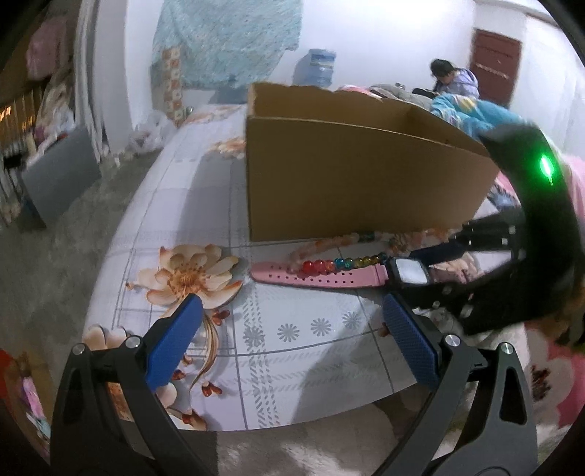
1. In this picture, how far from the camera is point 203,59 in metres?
Approximately 1.449m.
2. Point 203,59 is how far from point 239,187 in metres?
Approximately 2.064m.
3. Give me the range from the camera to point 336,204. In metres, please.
Approximately 0.199m.
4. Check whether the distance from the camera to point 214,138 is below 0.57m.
Yep.
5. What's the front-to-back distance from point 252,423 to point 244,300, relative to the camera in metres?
Approximately 0.065m.
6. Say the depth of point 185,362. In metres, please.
Approximately 0.119m.
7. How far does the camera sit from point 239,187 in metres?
Approximately 0.268m.
